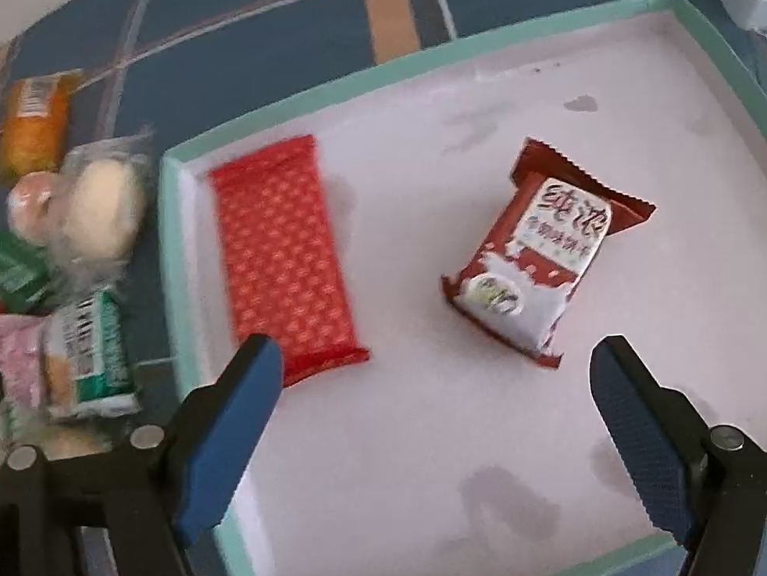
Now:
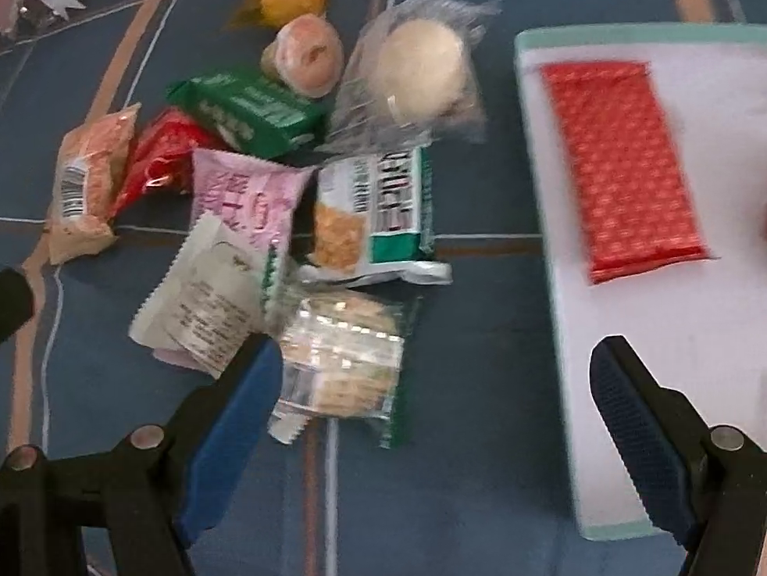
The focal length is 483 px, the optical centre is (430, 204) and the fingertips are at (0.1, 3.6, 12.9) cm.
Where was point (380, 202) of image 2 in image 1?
[78, 348]
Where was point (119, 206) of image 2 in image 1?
out of view
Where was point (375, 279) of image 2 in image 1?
[83, 415]
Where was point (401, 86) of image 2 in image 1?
[75, 239]
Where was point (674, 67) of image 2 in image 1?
[348, 128]
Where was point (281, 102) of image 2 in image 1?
[21, 263]
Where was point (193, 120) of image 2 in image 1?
out of view
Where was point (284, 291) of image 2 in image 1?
[35, 431]
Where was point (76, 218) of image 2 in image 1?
out of view
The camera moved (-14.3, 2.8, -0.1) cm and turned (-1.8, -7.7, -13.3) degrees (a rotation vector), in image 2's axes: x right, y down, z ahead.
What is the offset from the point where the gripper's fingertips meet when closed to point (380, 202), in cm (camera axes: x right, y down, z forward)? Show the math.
Same point in image 1: (78, 348)
Lens distortion: too large to triangulate
Depth by eye ≈ 21.0 cm
Right of the camera = (x − centre x) × depth ÷ focal length = (380 − 430) × 21.0 ÷ 483 = -2.2 cm
Down from the camera = (y − centre y) × depth ÷ focal length = (202 − 204) × 21.0 ÷ 483 = -0.1 cm
From the fingertips = (right, down, depth) − fingertips = (-2.2, -0.1, 21.0) − (0.1, 3.6, 12.9) = (-2.3, -3.7, 8.1) cm
Between the fingers? no
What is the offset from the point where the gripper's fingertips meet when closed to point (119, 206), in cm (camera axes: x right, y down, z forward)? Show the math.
Same point in image 1: out of view, so can't triangulate
Depth by eye ≈ 24.2 cm
Right of the camera ≈ -18.3 cm
Down from the camera ≈ 0.1 cm
From the fingertips = (right, down, depth) − fingertips = (-18.3, 0.1, 24.2) − (0.1, 3.6, 12.9) = (-18.4, -3.5, 11.3) cm
Between the fingers? no
